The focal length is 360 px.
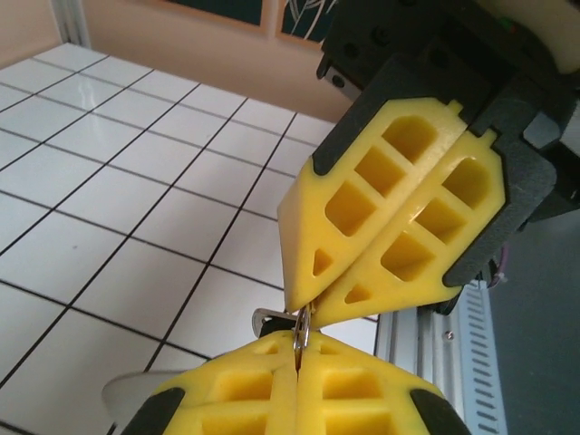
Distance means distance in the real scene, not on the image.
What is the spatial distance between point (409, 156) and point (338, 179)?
21mm

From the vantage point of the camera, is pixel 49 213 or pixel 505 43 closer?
pixel 505 43

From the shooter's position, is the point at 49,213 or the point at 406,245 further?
the point at 49,213

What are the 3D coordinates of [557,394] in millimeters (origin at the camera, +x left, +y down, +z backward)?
(-277, 180, -365)

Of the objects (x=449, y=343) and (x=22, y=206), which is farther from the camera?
(x=22, y=206)

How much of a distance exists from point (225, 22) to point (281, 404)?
74.9 cm

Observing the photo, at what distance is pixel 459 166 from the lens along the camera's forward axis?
9.3cm

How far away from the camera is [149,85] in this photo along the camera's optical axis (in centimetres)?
66.3

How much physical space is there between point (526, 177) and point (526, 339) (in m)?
0.41

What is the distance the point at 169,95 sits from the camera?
0.65 metres

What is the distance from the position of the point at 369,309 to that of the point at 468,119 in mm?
54

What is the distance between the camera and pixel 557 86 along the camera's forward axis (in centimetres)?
9.3

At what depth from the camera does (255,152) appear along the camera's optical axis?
570mm

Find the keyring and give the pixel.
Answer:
(302, 328)

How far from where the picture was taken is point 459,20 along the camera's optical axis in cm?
9.1

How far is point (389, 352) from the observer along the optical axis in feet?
1.21

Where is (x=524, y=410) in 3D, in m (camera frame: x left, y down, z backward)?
(-0.231, 0.186, -0.347)

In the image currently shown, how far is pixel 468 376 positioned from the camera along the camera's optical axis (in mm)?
362
